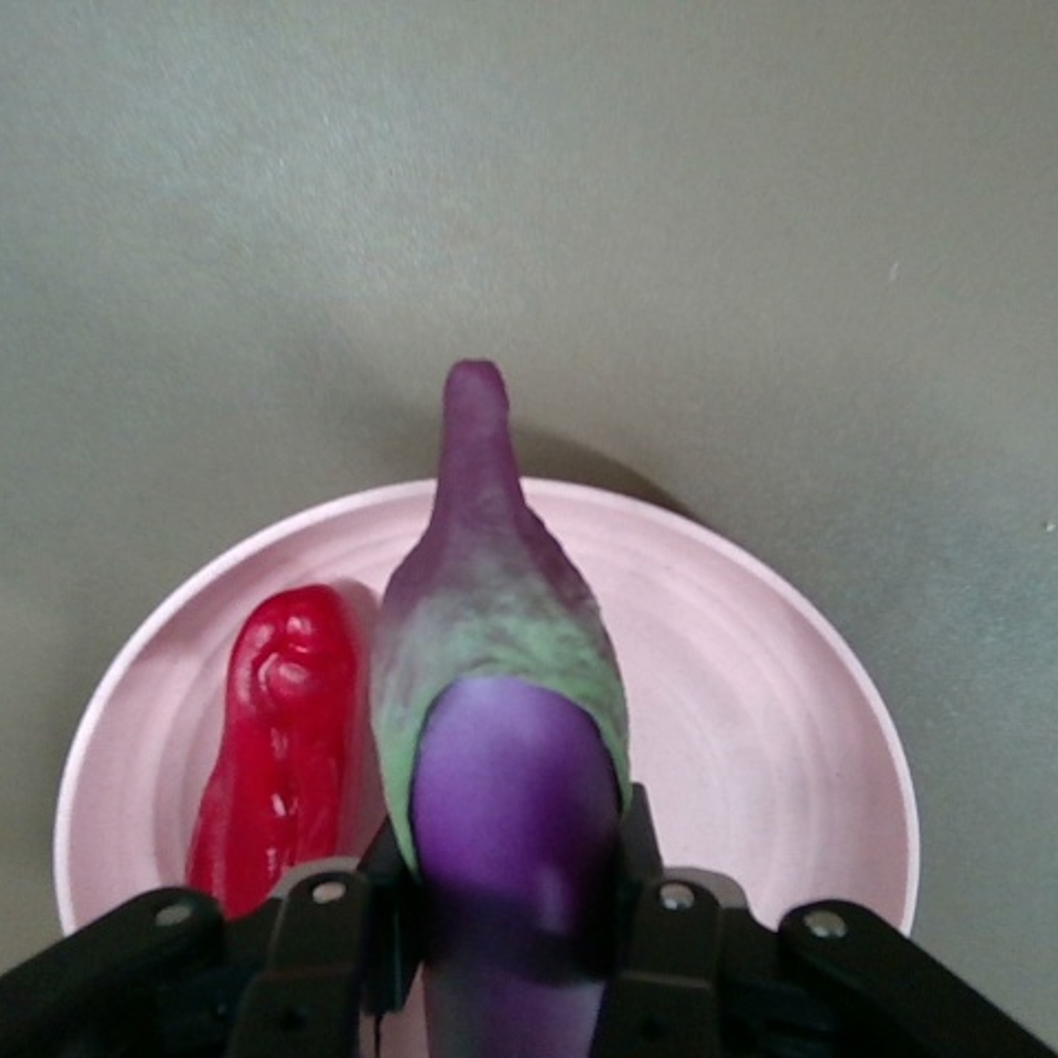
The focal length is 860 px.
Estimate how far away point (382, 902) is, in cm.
12.1
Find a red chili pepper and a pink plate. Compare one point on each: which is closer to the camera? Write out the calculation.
Red chili pepper: pixel (270, 810), depth ≈ 18.3 cm
Pink plate: pixel (763, 743), depth ≈ 21.3 cm
Depths: 18.3 < 21.3
Closer: red chili pepper
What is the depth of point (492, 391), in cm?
14.1
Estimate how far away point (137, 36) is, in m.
0.18
